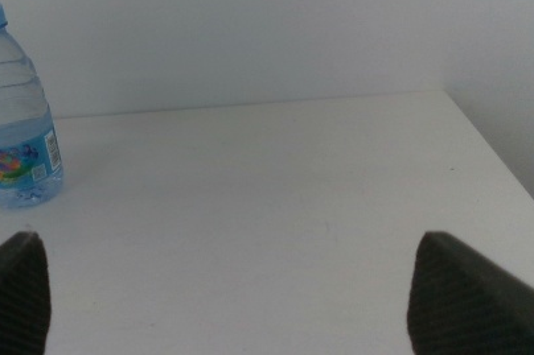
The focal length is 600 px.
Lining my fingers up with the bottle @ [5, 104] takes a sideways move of 6.2 inches to the left.
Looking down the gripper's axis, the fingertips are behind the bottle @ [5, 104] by 13.6 inches.
